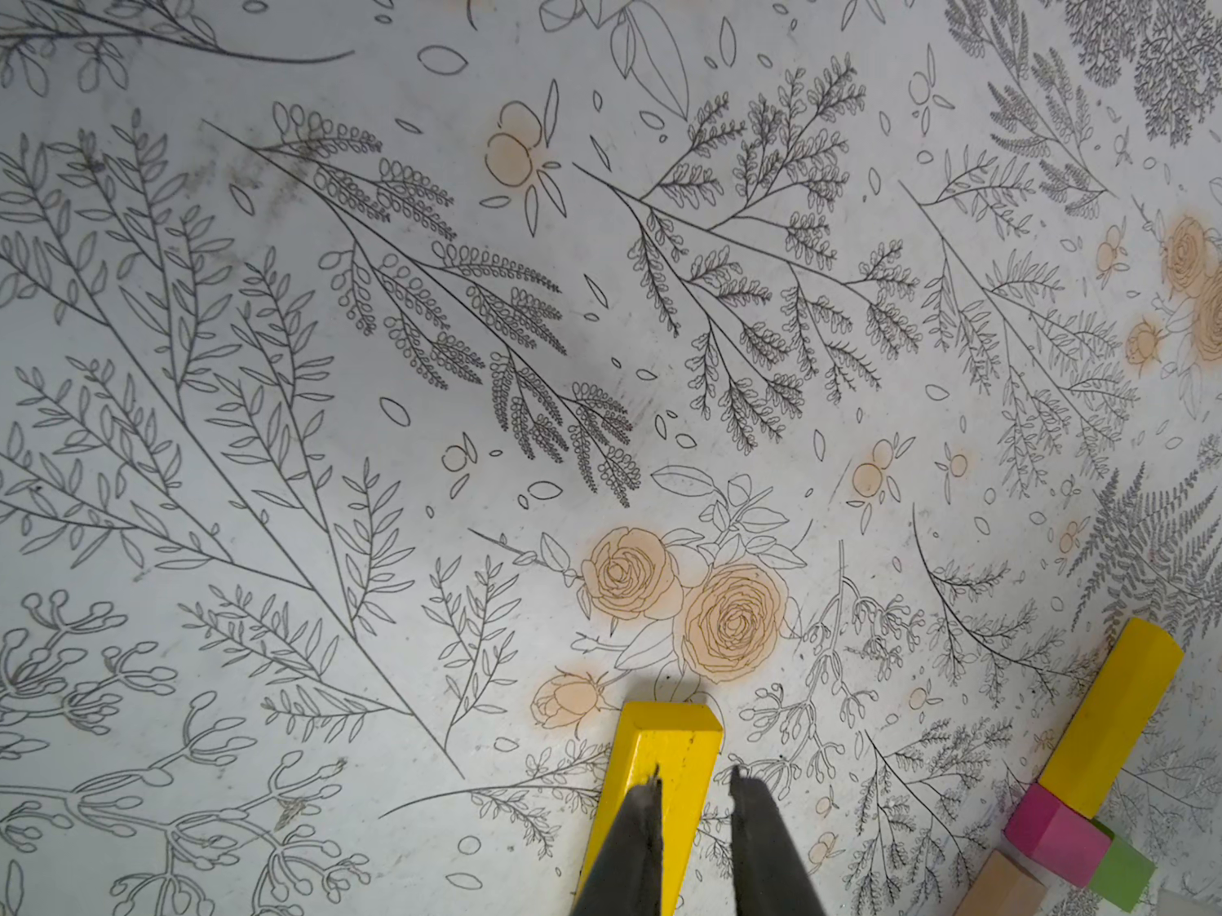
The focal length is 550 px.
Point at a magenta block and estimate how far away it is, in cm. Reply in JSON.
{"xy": [1050, 830], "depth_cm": 26.0}
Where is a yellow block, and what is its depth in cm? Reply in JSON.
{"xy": [1115, 711], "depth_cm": 26.2}
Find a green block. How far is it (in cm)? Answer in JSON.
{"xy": [1121, 878], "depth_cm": 29.8}
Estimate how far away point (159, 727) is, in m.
0.126
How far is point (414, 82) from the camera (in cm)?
12.0
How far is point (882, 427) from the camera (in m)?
0.189
